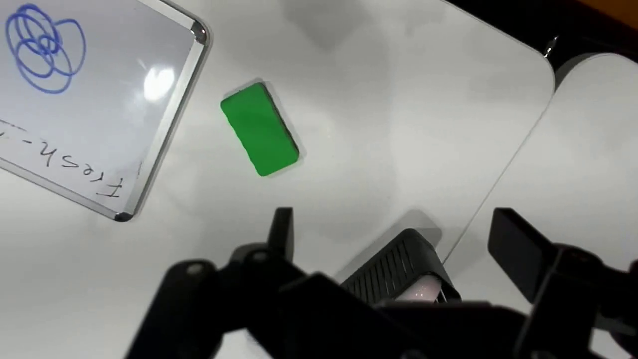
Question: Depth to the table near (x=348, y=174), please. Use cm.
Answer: The camera is 47.5 centimetres from the table near (x=348, y=174).

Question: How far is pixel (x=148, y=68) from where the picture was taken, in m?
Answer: Around 0.426 metres.

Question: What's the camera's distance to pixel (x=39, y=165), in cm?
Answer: Depth: 46.7 centimetres.

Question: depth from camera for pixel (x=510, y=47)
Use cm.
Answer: 42.1 centimetres from the camera.

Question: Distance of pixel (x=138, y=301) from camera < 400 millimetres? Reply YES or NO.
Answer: NO

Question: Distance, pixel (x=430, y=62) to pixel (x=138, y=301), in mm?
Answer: Roughly 525 millimetres in a straight line.

